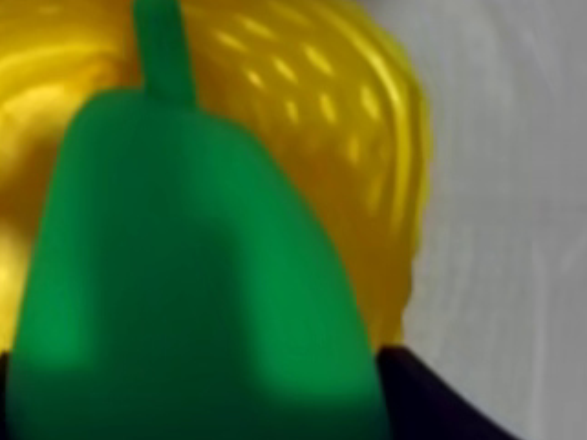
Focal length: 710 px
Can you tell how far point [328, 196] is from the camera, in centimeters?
Approximately 23.0 centimeters.

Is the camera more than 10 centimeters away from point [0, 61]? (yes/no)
Yes.

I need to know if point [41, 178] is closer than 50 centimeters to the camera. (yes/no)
Yes.

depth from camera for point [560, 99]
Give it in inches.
Approximately 12.5 inches.

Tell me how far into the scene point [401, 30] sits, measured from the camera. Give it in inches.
Approximately 11.5 inches.

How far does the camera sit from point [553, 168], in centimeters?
Approximately 32.1 centimeters.

